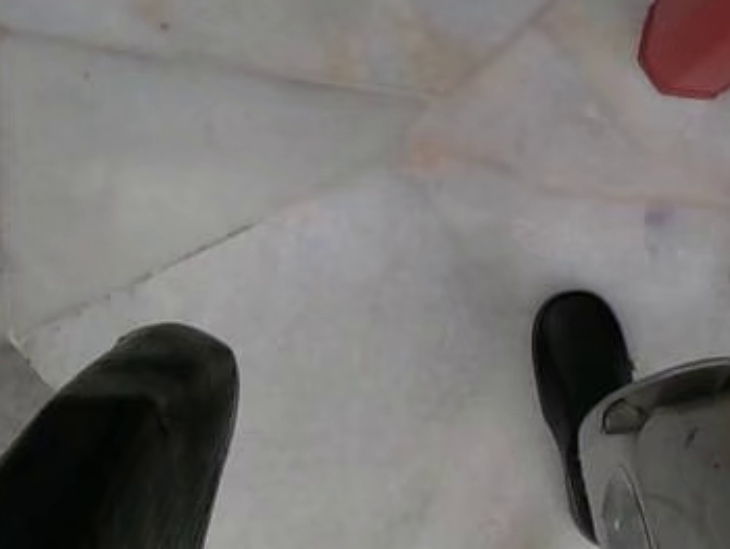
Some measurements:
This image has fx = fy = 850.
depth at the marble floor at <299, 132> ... 652 mm
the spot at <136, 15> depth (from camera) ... 666 mm
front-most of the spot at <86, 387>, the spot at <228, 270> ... the spot at <86, 387>
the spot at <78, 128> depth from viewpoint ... 675 mm
